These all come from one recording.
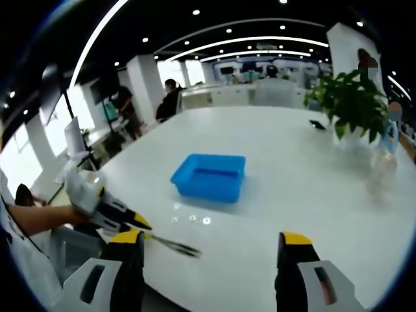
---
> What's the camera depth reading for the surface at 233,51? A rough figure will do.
409 centimeters.
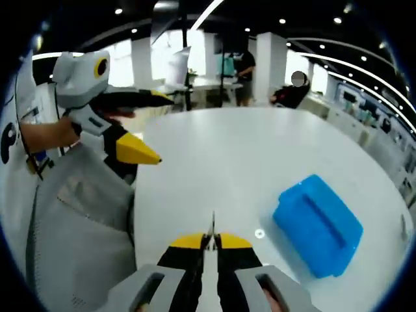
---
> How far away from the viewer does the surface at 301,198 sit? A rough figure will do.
24 centimeters.
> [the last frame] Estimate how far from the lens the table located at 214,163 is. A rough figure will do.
34 centimeters.
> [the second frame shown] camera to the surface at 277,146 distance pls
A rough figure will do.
40 centimeters.
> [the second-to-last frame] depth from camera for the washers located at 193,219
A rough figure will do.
29 centimeters.
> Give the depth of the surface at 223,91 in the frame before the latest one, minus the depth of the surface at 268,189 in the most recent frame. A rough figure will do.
221 centimeters.
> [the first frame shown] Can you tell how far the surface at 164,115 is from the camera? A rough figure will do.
182 centimeters.
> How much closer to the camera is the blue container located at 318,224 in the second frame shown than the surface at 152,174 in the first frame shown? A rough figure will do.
28 centimeters.
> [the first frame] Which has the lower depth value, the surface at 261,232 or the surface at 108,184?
The surface at 261,232.
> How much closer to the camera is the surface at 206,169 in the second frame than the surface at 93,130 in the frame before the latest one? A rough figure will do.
250 centimeters.
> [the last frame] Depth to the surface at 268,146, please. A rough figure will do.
40 centimeters.
